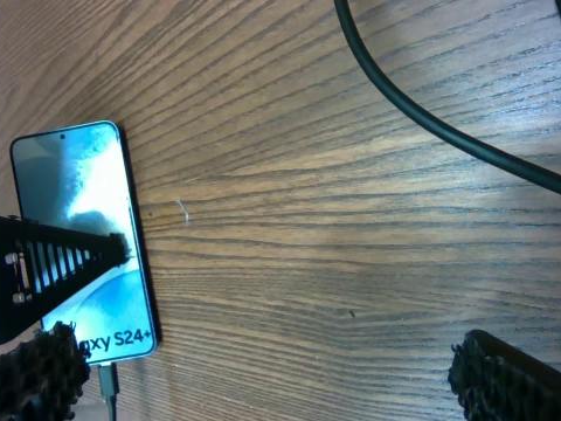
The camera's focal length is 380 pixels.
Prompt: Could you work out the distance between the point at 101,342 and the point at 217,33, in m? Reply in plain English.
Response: Taking depth into account, the point at 101,342 and the point at 217,33 are 0.209 metres apart.

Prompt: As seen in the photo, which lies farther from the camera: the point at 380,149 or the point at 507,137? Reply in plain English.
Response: Ranking the point at 380,149 and the point at 507,137 by depth, the farther comes out as the point at 380,149.

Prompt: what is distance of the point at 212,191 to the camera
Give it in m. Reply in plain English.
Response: The range from the camera to the point at 212,191 is 0.215 metres.

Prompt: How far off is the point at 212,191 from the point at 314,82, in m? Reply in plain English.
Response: In the real scene, the point at 314,82 and the point at 212,191 are separated by 0.084 metres, point to point.

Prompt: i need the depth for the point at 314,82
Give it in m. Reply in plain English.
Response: The distance between the camera and the point at 314,82 comes out to 0.172 metres.

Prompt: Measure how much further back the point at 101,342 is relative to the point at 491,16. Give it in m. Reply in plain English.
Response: Behind the point at 491,16, at a greater camera distance, sits the point at 101,342, by 0.122 metres.

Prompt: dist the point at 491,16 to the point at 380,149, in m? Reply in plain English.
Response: Straight-line distance, the point at 491,16 to the point at 380,149: 0.059 metres.

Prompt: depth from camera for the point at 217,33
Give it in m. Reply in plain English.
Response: The point at 217,33 sits 0.201 metres from the camera.

